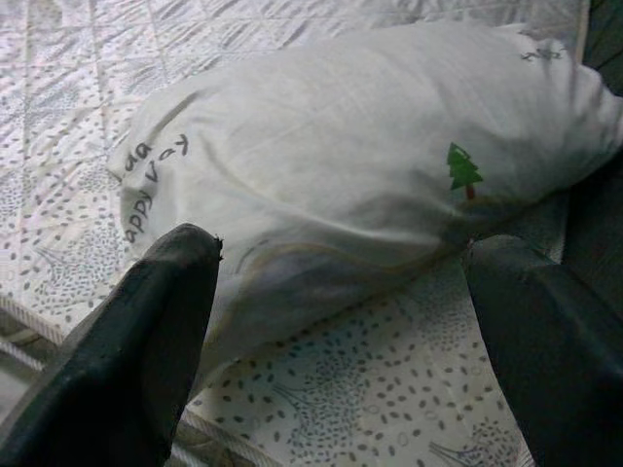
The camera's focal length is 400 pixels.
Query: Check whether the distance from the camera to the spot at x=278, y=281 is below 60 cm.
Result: yes
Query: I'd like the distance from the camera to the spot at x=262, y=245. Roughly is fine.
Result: 32 cm
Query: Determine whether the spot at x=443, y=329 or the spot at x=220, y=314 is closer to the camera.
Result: the spot at x=220, y=314
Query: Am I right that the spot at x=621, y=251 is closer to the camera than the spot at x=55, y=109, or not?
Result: yes
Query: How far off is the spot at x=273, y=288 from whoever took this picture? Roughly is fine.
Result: 32 cm
